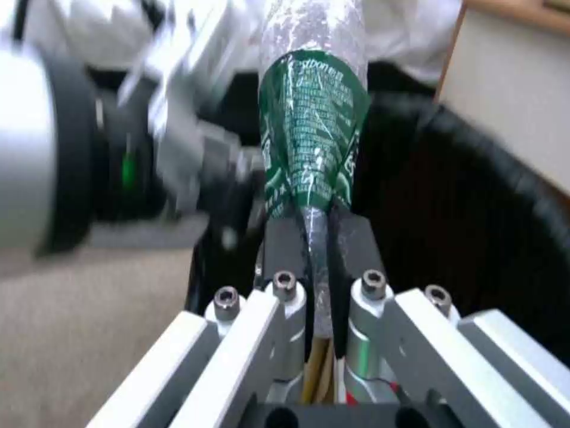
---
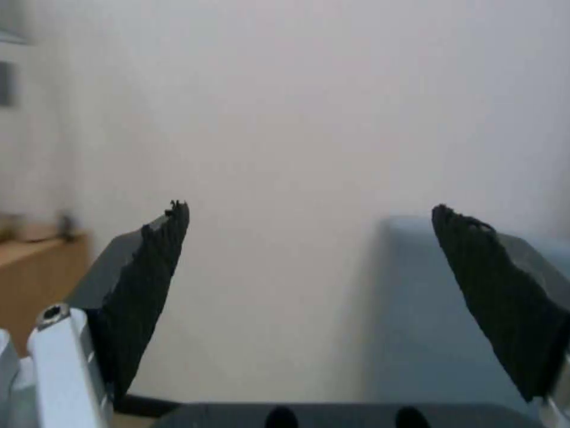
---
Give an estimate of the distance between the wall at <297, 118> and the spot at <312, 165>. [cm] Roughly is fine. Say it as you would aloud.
Ten centimetres.

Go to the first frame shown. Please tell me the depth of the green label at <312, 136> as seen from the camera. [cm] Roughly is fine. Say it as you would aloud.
Thirteen centimetres.

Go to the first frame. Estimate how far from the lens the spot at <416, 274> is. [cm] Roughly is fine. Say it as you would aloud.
Twenty-eight centimetres.

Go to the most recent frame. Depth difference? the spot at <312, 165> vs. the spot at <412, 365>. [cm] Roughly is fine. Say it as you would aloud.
Fifteen centimetres.

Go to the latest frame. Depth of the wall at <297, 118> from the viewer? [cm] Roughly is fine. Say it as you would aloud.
Seventy-nine centimetres.

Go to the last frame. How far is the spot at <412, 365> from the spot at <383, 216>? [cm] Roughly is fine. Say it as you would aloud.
Thirty centimetres.

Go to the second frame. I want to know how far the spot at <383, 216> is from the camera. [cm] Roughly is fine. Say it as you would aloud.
Eighty-one centimetres.

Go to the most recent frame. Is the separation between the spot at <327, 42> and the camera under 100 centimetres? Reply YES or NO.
YES.

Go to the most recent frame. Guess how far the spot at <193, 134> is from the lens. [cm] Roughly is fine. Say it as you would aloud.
Eighty-one centimetres.

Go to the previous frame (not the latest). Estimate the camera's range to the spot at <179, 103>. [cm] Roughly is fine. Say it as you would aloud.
Fifteen centimetres.

